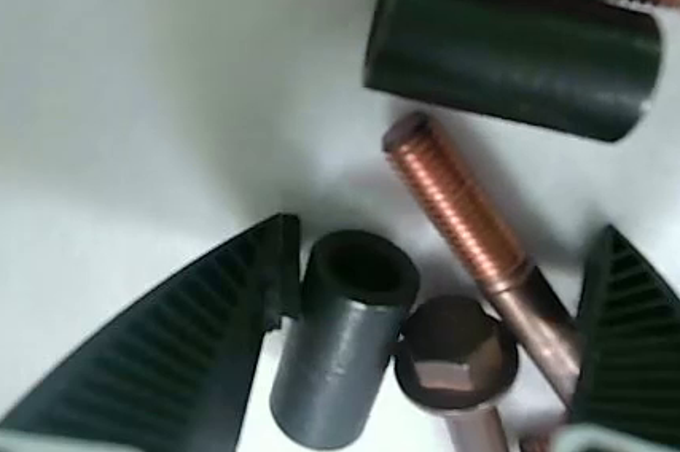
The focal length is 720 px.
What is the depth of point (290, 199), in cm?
13.2
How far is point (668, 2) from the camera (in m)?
0.101
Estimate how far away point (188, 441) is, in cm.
8.4
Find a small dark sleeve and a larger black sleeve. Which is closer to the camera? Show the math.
Small dark sleeve: pixel (347, 338), depth ≈ 12.2 cm
Larger black sleeve: pixel (515, 50), depth ≈ 9.9 cm
Comparison: 9.9 < 12.2
Answer: larger black sleeve
